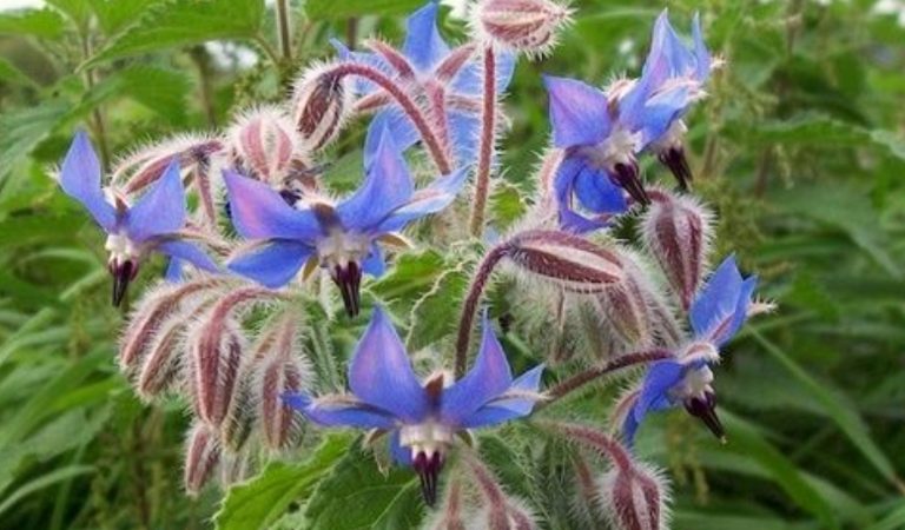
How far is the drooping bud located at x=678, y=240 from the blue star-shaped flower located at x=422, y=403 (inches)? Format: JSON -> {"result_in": 1.5}
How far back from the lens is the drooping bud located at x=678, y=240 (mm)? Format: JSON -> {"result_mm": 275}
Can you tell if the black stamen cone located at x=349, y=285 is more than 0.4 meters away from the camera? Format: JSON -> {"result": false}
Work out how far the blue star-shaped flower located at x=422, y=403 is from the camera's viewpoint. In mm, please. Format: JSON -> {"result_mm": 253}
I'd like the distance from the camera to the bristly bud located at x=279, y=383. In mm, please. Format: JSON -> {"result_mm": 265}
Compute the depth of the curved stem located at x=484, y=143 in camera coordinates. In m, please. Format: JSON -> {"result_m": 0.274}
